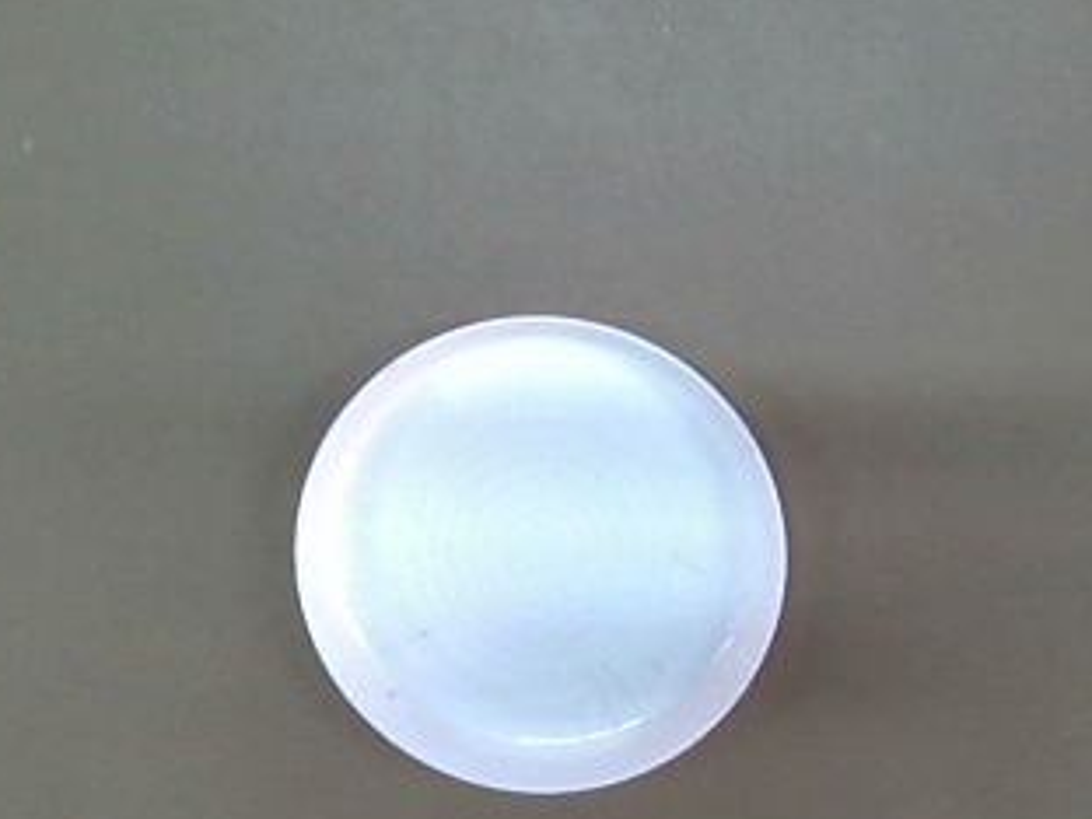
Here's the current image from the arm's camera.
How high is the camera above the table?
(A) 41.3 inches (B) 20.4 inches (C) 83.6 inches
B
